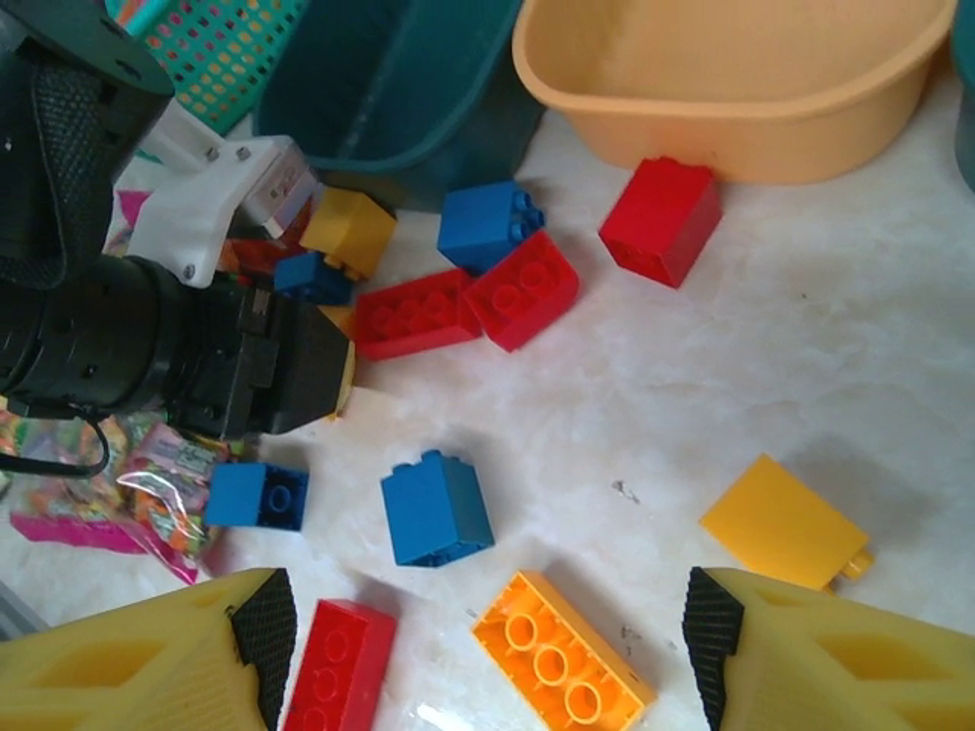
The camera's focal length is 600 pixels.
**Question:** If a strip of tape covers one side edge of the picture far enough to hide the blue brick near 252,495 but not the blue lego near 431,495, which edge is it on: right or left?
**Answer:** left

**Question:** To bring the blue lego near 431,495 into the middle of the view after focusing on the blue brick near 252,495, should I tell the operator to pan right or left?
**Answer:** right

